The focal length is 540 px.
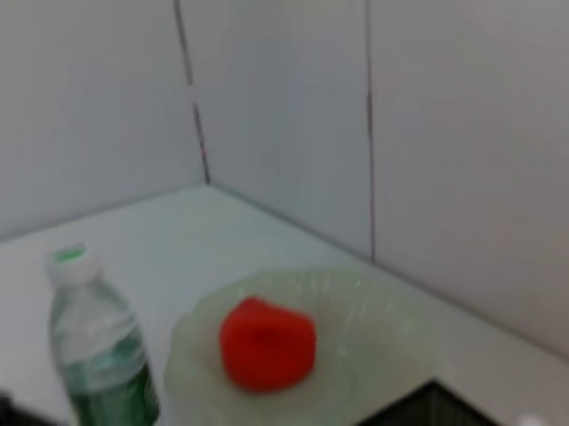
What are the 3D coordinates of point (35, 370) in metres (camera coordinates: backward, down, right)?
(-0.505, 0.146, -0.237)

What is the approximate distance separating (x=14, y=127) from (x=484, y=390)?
25.98 inches

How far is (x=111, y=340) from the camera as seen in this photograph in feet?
1.176

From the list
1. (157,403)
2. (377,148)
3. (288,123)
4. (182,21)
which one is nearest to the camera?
(157,403)

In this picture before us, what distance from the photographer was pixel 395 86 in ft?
1.719

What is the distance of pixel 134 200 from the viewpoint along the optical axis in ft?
2.876

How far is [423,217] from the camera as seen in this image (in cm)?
55.6

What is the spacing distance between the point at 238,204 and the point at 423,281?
0.350 metres

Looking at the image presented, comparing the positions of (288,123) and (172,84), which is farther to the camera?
(172,84)

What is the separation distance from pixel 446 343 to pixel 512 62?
254 millimetres

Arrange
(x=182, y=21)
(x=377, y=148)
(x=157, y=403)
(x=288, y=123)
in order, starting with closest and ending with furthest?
(x=157, y=403) → (x=377, y=148) → (x=288, y=123) → (x=182, y=21)

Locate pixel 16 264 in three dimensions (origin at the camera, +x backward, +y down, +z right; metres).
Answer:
(-0.704, 0.066, -0.355)

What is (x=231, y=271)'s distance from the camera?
2.143ft

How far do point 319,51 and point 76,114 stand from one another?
38.6 centimetres

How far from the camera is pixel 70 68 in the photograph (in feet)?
2.463

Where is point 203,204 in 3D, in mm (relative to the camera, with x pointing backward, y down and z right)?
(-850, -15, -138)

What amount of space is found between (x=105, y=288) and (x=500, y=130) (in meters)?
0.332

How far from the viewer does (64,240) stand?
29.96 inches

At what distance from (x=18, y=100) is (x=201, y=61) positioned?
25.8 cm

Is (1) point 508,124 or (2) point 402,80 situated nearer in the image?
(1) point 508,124

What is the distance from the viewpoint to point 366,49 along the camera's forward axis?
1.763 ft

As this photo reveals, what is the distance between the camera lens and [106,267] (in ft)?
2.235

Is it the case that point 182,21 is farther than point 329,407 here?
Yes
